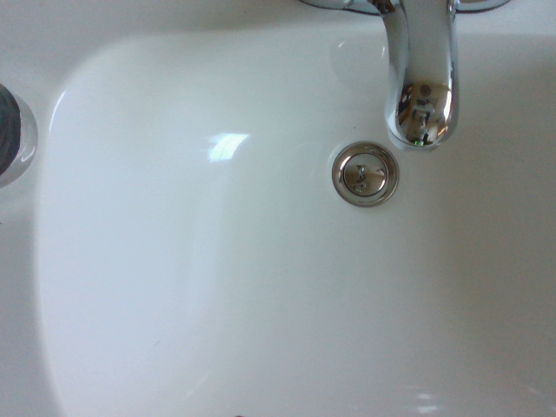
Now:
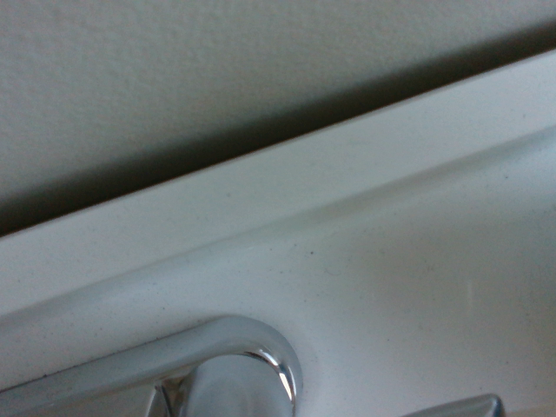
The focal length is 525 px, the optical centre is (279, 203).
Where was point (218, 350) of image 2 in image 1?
out of view
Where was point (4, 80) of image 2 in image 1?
out of view
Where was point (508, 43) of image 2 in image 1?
out of view
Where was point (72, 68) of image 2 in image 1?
out of view
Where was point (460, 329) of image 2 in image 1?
out of view
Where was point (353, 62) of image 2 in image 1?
out of view
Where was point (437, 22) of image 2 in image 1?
out of view
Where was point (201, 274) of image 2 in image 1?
out of view
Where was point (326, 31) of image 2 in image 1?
out of view
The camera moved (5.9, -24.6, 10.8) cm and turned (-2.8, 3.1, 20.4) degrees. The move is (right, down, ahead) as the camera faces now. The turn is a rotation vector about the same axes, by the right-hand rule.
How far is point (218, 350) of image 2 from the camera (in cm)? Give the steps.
Same point in image 1: out of view, so can't triangulate
Estimated depth ≈ 17.1 cm
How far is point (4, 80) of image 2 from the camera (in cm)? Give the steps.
Same point in image 1: out of view, so can't triangulate
Estimated depth ≈ 18.7 cm
